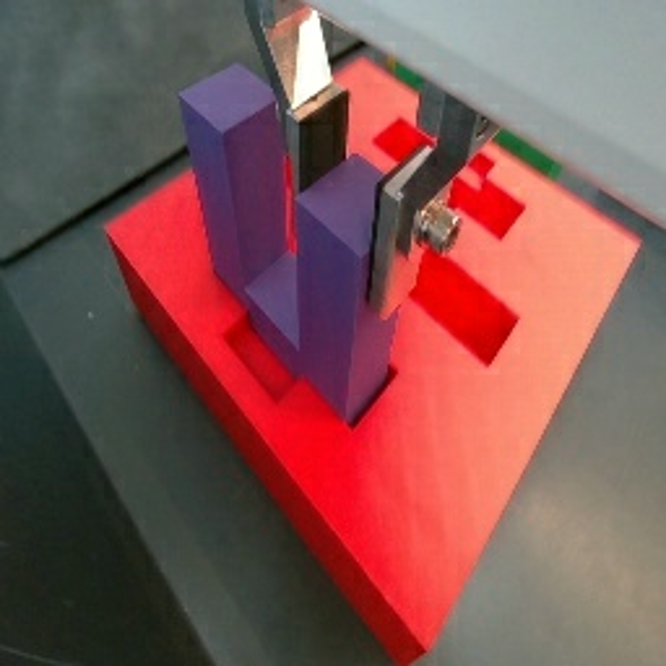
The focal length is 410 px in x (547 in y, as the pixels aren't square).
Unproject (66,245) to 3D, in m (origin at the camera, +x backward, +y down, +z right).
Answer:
(-0.301, -0.050, -0.193)

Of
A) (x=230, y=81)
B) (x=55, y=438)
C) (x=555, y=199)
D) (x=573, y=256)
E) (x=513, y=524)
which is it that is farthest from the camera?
(x=555, y=199)

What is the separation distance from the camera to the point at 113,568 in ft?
0.550

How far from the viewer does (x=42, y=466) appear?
0.173 m

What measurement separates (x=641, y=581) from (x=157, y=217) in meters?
0.302

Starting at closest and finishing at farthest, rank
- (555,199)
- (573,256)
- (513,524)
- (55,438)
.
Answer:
(55,438) → (513,524) → (573,256) → (555,199)

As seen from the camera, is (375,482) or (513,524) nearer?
(375,482)

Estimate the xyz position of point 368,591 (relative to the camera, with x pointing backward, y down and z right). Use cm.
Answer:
(-16.3, 7.7, 1.7)

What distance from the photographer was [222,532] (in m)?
0.210

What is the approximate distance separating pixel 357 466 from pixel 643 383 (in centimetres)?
21.6

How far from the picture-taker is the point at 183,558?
0.203m

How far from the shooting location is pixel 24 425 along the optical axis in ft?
0.597

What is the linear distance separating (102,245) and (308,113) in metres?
0.239

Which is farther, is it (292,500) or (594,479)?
(594,479)

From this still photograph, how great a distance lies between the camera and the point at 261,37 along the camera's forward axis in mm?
118

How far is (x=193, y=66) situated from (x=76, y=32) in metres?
0.088

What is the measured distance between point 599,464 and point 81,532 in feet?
0.888

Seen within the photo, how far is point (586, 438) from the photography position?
24.4 cm

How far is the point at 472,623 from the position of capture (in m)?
0.196

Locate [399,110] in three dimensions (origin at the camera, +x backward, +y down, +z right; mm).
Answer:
(-304, -127, 56)

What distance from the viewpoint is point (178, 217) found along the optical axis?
24.0 centimetres

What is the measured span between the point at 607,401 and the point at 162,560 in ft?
0.893

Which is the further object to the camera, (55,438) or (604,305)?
(604,305)
